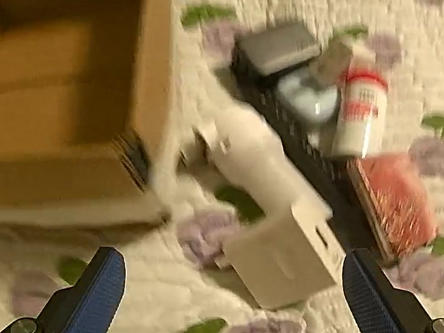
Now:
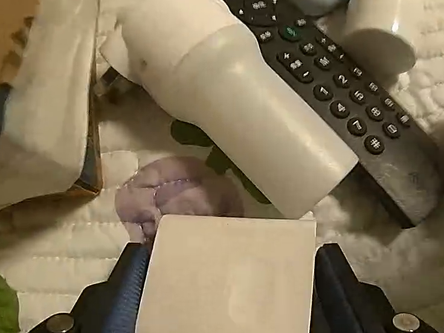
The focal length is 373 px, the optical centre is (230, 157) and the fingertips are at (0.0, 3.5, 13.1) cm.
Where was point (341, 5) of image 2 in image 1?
[329, 123]
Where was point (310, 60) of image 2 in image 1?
[304, 161]
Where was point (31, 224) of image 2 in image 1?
[118, 238]
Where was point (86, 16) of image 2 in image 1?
[175, 112]
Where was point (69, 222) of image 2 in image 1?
[144, 239]
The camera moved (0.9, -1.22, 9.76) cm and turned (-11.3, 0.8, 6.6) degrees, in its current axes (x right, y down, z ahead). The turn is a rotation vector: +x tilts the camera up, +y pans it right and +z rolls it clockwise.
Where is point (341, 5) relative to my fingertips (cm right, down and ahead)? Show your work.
Match in image 1: (329, 123)
Lens distortion: too large to triangulate
Depth by eye ≈ 17.0 cm
Right of the camera ≈ 5.6 cm
Down from the camera ≈ -7.6 cm
From the fingertips = (right, down, depth) − fingertips = (5.6, -7.6, 17.0) − (0.0, 3.5, 13.1) = (5.6, -11.1, 3.9) cm
Between the fingers? no
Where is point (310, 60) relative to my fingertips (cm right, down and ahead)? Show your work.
Match in image 1: (304, 161)
Lens distortion: too large to triangulate
Depth by eye ≈ 14.5 cm
Right of the camera ≈ 3.2 cm
Down from the camera ≈ -3.9 cm
From the fingertips = (right, down, depth) − fingertips = (3.2, -3.9, 14.5) − (0.0, 3.5, 13.1) = (3.2, -7.4, 1.4) cm
Between the fingers? no
